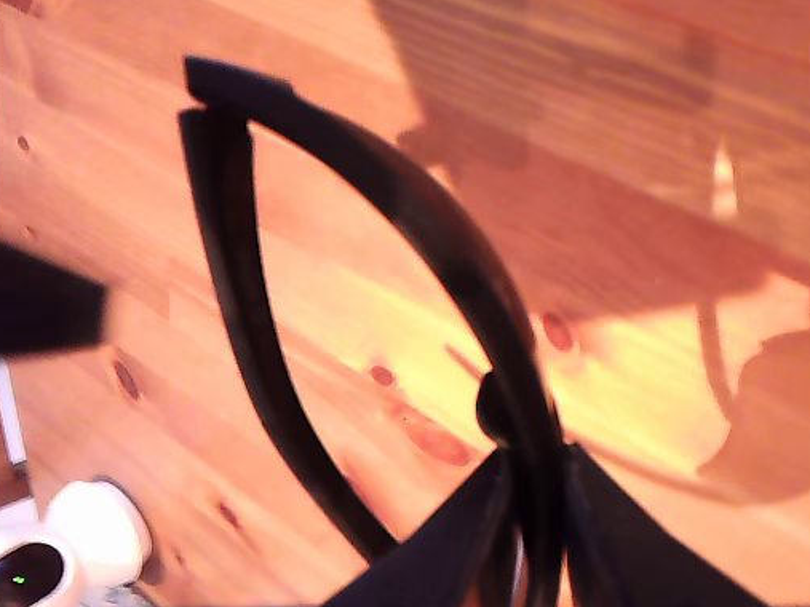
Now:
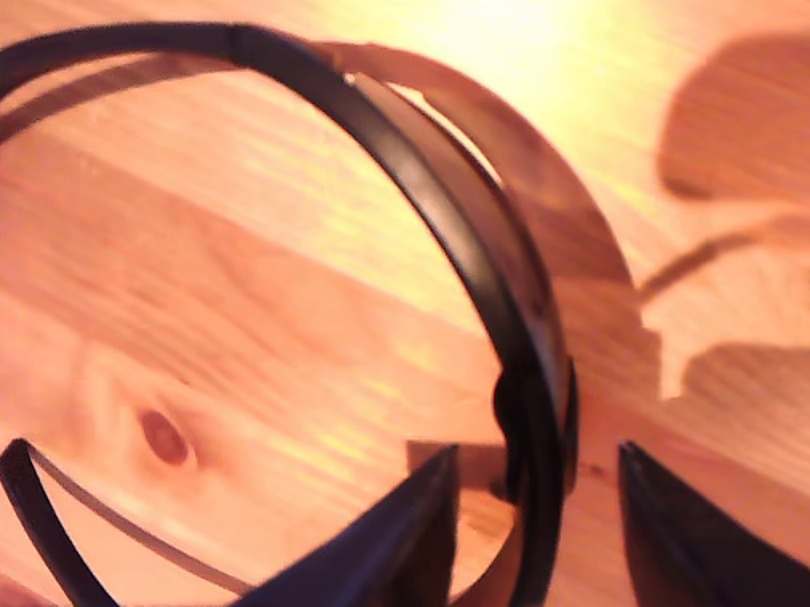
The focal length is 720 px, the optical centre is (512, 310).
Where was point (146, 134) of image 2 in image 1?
[558, 123]
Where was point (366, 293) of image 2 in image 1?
[710, 226]
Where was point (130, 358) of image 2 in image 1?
[537, 277]
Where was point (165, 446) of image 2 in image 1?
[558, 338]
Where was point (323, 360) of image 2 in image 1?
[675, 276]
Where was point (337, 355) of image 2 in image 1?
[686, 272]
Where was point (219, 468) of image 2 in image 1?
[595, 354]
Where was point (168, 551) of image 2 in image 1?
hidden
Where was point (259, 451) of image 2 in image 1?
[624, 342]
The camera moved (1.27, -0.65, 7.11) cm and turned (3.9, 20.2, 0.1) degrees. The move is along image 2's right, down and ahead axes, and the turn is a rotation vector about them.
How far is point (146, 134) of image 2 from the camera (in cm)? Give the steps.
In image 1: (558, 123)
Lens distortion: small
Corrected for the turn = (558, 123) rotated by (-3.9, -20.2, -0.1) degrees = (299, 169)
Parallax in x = 299 − 146 = 153 px
Pixels from centre = 299 − 512 = -213 px
Depth = (focal length × move right − pixels from centre × move ahead) / parallax = (720 × 1.27 − (-213) × 7.11) / 153 = (914.4 − (-1514.43)) / 153 = 2428.83 / 153 = 15.9 cm
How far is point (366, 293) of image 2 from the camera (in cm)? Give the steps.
In image 1: (710, 226)
Lens distortion: small
Corrected for the turn = (710, 226) rotated by (-3.9, -20.2, -0.1) degrees = (451, 278)
Parallax in x = 451 − 366 = 85 px
Pixels from centre = 451 − 512 = -61 px
Depth = (focal length × move right − pixels from centre × move ahead) / parallax = (720 × 1.27 − (-61) × 7.11) / 85 = (914.4 − (-433.71)) / 85 = 1348.11 / 85 = 15.9 cm
